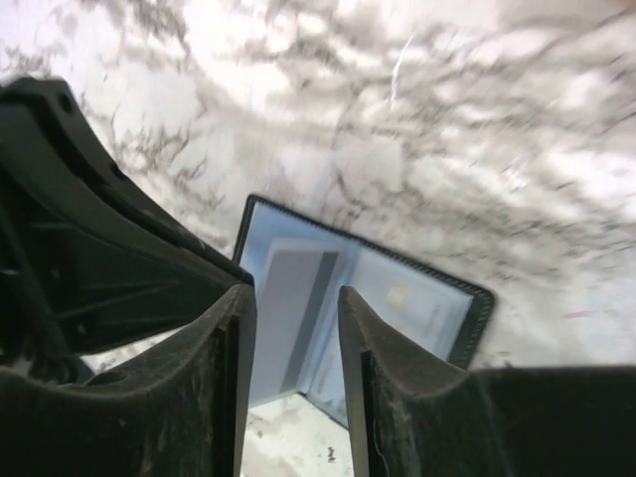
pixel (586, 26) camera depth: 7.3 in
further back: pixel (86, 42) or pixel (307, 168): pixel (86, 42)
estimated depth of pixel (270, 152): 10.7 in
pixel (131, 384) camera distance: 2.7 in
